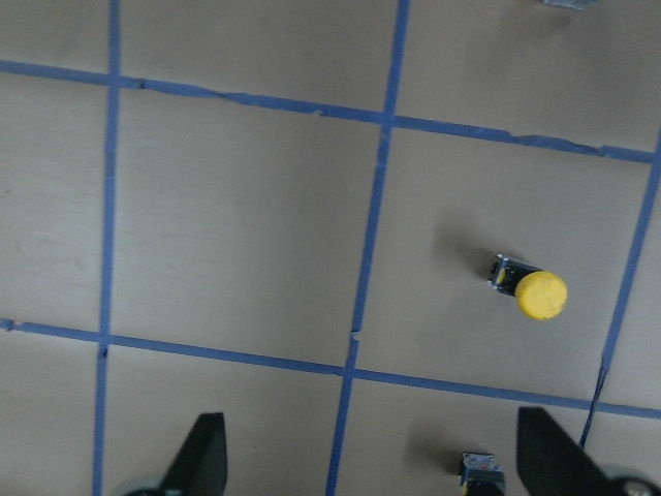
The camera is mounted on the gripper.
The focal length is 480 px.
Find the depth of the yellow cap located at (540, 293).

36.9 cm

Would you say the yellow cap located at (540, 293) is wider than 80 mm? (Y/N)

N

